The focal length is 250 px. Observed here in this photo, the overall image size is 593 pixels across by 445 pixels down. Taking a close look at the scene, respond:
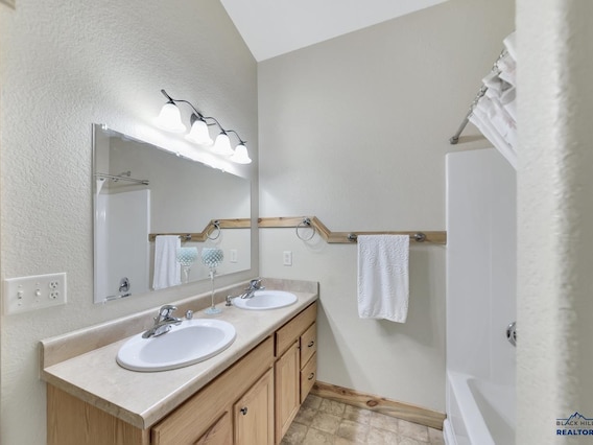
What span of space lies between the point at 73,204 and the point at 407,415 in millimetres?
2249

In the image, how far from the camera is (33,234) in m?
0.82

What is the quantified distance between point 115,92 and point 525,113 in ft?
4.63

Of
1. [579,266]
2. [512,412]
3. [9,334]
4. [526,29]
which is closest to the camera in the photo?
[579,266]

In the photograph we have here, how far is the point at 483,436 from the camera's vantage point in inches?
44.0

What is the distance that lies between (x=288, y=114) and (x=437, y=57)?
108 cm

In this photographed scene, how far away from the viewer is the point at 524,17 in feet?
1.25

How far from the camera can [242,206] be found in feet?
6.53

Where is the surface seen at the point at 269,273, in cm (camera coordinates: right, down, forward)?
(-24, 43, 211)

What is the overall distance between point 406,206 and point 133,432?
1767 millimetres

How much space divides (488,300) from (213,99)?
2173 mm

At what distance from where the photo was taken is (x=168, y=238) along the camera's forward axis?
1370mm

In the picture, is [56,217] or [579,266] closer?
[579,266]

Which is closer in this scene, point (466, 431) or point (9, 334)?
point (9, 334)

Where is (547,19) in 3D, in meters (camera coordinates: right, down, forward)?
(0.31, -0.25, 0.33)

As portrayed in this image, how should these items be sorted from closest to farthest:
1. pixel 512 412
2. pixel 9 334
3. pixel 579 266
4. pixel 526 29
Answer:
pixel 579 266 < pixel 526 29 < pixel 9 334 < pixel 512 412

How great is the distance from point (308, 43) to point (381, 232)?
159 cm

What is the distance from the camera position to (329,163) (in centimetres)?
195

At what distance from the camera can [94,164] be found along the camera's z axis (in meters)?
1.00

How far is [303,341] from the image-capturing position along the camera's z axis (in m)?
1.70

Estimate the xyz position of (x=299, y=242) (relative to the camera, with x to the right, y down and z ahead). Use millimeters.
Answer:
(10, 163, 2014)

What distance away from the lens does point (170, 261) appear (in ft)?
4.44

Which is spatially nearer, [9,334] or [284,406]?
[9,334]
